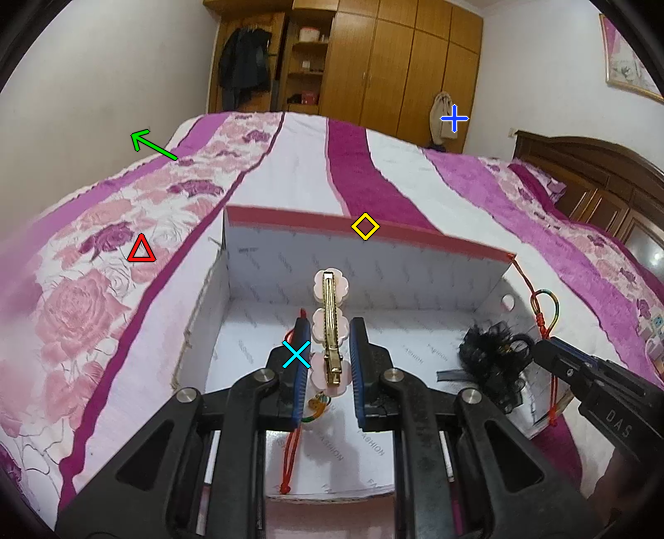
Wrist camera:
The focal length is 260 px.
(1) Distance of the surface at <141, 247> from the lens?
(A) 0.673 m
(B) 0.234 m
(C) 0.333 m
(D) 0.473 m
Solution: (B) 0.234 m
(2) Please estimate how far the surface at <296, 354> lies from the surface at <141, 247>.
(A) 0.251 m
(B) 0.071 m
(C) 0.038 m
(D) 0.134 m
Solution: (A) 0.251 m
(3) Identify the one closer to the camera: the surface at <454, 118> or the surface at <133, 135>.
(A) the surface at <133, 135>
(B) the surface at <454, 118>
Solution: (A) the surface at <133, 135>
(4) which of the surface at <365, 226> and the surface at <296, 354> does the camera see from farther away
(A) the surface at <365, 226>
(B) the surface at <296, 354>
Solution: (A) the surface at <365, 226>
